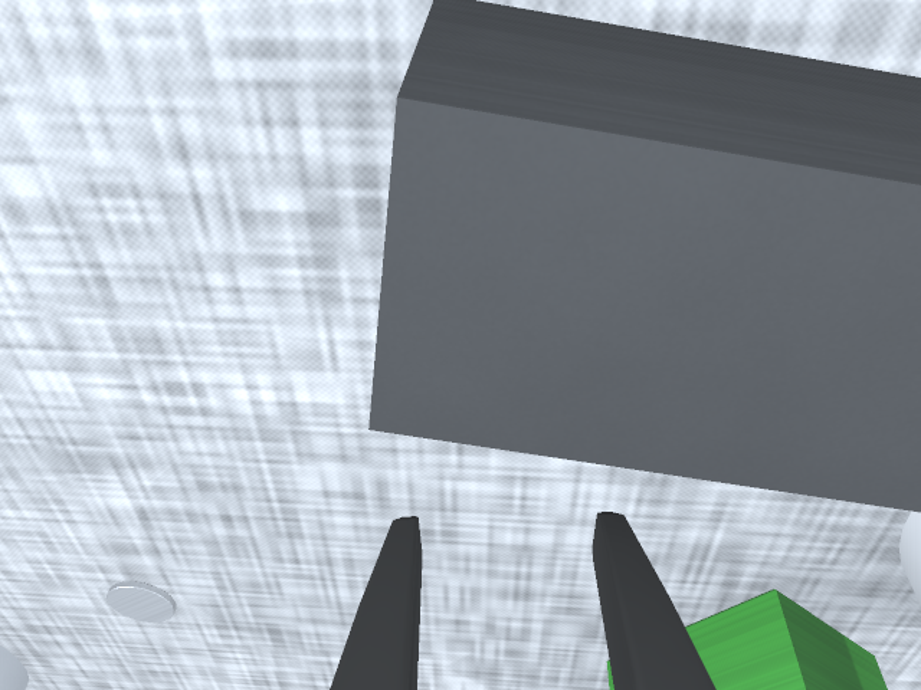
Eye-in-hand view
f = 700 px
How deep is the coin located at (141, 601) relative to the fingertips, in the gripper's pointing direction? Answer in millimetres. 40
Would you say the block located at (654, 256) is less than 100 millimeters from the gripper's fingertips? Yes.
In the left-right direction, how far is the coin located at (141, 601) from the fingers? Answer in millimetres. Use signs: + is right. -104
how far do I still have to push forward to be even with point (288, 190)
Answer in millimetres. 34
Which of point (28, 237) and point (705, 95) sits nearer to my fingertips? point (705, 95)
